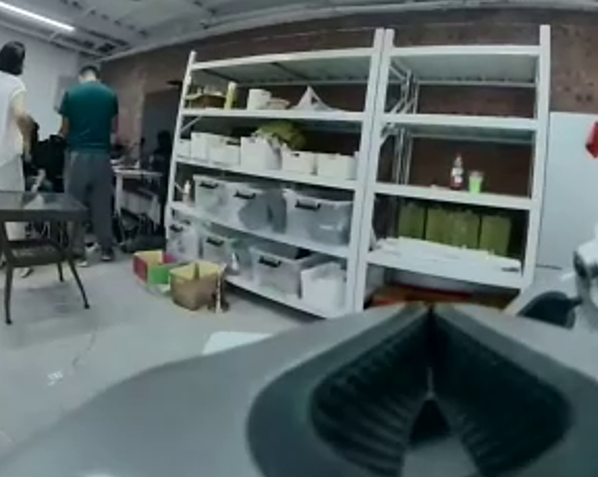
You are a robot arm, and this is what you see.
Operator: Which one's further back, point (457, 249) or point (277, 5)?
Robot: point (277, 5)
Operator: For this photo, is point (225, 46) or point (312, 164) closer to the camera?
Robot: point (312, 164)
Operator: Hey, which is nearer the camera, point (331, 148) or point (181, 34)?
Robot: point (331, 148)
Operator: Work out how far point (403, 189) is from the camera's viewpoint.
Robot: 1.71 m
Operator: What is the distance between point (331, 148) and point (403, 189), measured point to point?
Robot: 1.07 m
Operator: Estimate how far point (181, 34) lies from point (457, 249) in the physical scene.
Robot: 4.40 m
